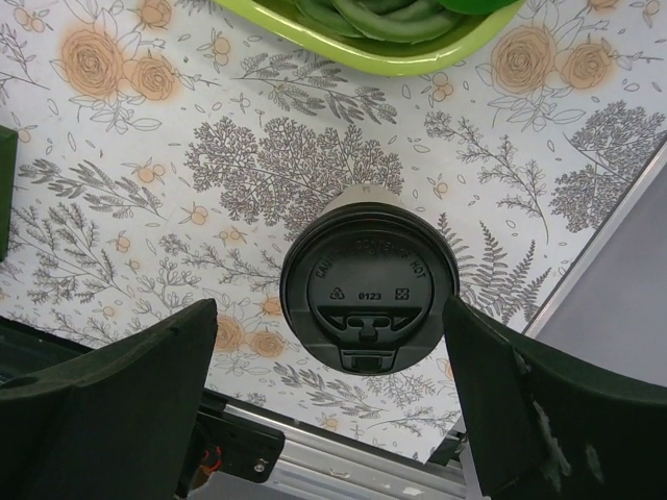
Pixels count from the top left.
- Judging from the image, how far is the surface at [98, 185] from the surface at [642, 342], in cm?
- 43.4 cm
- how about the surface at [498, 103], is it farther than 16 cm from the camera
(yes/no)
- Yes
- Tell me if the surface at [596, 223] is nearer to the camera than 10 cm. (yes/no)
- No
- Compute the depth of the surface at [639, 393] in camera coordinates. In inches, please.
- 2.6 in
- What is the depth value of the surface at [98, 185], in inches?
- 11.9 in
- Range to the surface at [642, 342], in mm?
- 316 mm
